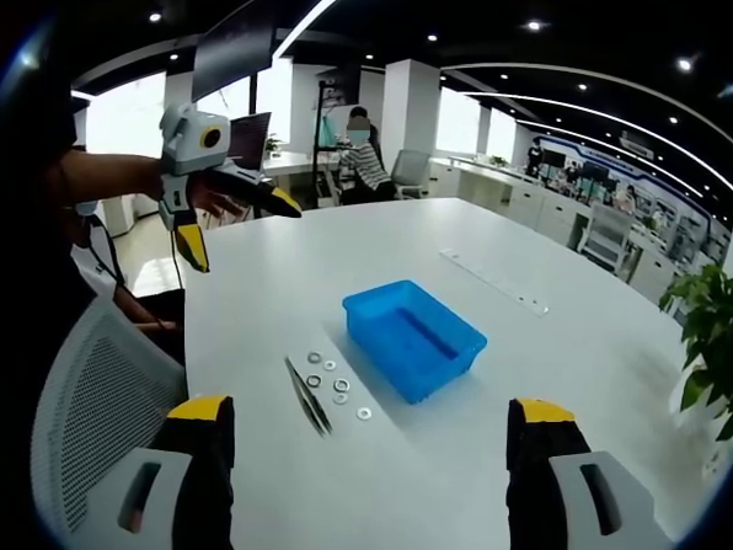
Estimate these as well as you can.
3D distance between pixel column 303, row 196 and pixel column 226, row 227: 217.9 cm
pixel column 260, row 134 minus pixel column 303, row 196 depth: -198.5 cm
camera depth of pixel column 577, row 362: 31.4 cm
